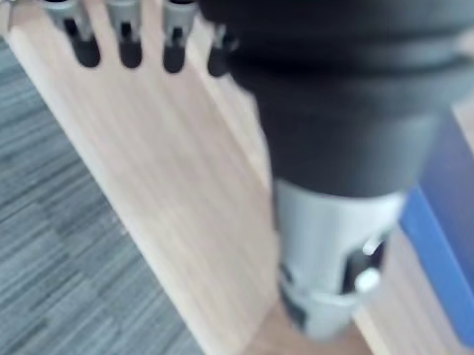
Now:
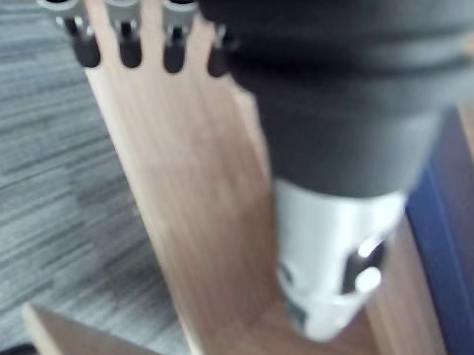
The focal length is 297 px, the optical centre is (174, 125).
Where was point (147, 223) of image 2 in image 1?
[136, 239]
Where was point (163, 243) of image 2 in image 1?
[156, 255]
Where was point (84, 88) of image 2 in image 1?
[45, 116]
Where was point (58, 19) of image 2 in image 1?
on the gripper
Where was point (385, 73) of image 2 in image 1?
on the gripper
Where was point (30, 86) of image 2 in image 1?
out of view
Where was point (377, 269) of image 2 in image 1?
on the gripper
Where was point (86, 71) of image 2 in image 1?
[43, 98]
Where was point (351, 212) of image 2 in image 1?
on the gripper
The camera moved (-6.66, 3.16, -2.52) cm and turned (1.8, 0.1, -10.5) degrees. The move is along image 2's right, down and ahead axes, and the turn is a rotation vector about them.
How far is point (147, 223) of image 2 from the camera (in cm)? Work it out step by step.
In image 1: (136, 239)
Lens distortion: small
Corrected for the turn = (136, 239) rotated by (-1.8, -0.1, 10.5) degrees = (114, 241)
Disparity in x = 114 - 147 = -33 px
Pixels from centre = 114 - 174 = -60 px
Depth = (focal length * move right - pixels from centre * move ahead) / disparity = (297 * (-6.66) - (-60) * (-2.52)) / (-33) = (-1978.02 - 151.2) / (-33) = -2129.22 / (-33) = 64.5 cm
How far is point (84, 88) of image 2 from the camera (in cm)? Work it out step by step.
In image 1: (45, 116)
Lens distortion: small
Corrected for the turn = (45, 116) rotated by (-1.8, -0.1, 10.5) degrees = (48, 102)
Disparity in x = 48 - 84 = -36 px
Pixels from centre = 48 - 174 = -126 px
Depth = (focal length * move right - pixels from centre * move ahead) / disparity = (297 * (-6.66) - (-126) * (-2.52)) / (-36) = (-1978.02 - 317.52) / (-36) = -2295.54 / (-36) = 63.8 cm
